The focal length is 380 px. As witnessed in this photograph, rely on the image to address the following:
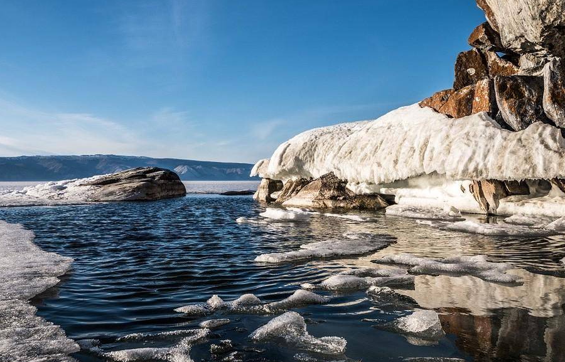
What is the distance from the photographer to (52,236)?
450 inches

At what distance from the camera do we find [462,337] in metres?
3.71

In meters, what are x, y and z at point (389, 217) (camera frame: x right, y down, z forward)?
(4.72, 1.61, 16.76)

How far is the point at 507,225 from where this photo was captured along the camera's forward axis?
1238 centimetres

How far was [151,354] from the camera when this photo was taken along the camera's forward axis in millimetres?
3397

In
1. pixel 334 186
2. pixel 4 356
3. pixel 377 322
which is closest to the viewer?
pixel 4 356

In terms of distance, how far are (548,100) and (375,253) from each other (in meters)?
11.0

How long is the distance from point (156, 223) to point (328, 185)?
10627 millimetres

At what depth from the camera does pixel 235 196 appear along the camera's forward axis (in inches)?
1473

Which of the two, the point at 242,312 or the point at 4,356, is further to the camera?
the point at 242,312

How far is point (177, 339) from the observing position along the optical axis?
12.5 ft

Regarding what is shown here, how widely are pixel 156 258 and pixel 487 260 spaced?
6827 millimetres

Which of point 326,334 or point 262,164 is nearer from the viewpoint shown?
point 326,334

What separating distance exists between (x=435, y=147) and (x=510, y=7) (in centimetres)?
599

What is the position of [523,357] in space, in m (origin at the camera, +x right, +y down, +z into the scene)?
(2.07, 1.51, 3.24)

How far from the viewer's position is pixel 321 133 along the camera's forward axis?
25038 millimetres

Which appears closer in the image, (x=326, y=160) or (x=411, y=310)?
(x=411, y=310)

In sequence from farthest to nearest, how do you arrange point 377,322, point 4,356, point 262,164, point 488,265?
1. point 262,164
2. point 488,265
3. point 377,322
4. point 4,356

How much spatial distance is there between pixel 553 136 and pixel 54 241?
1667 centimetres

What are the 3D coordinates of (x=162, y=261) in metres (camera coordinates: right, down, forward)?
(-2.48, 1.69, 7.88)

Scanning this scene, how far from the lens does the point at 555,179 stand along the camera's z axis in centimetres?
1407

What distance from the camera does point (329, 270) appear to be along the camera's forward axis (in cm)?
694

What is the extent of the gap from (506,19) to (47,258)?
59.2ft
